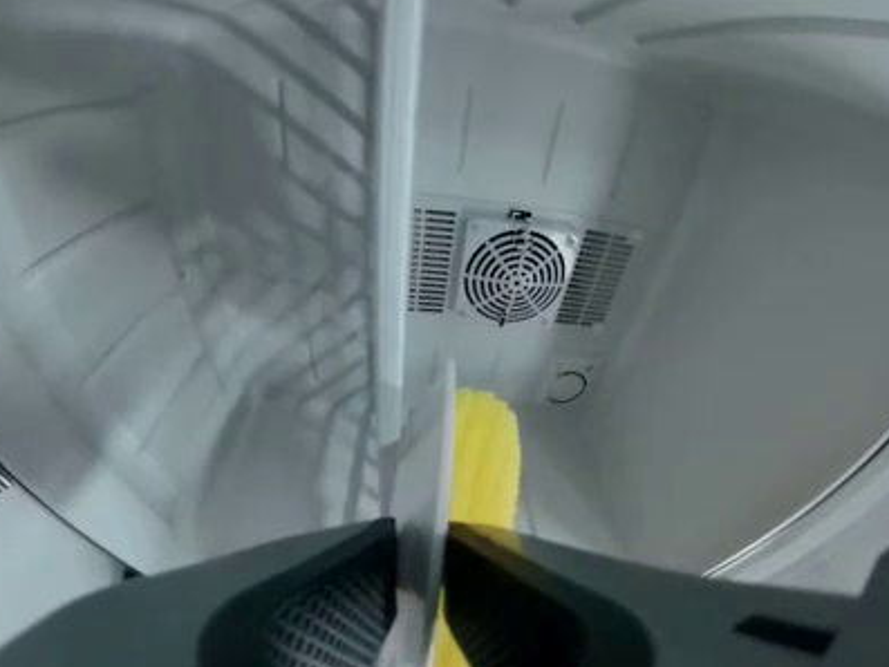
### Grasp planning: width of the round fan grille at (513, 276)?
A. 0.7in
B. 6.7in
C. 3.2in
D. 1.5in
C

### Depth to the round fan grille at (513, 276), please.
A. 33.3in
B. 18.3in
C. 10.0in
C

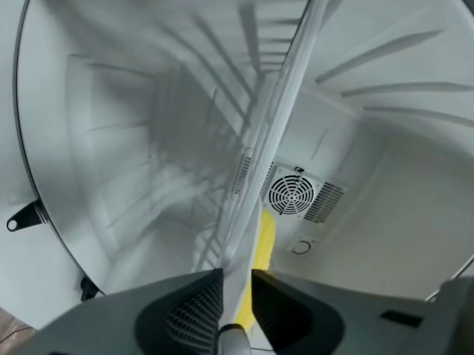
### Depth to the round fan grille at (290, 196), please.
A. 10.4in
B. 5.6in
A

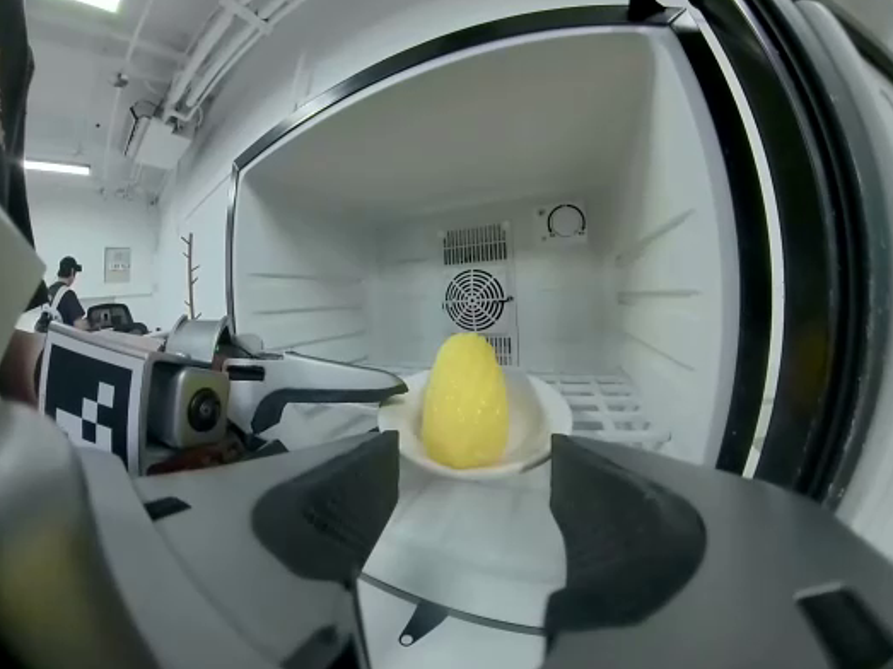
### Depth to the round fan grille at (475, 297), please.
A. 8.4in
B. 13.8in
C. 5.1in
B

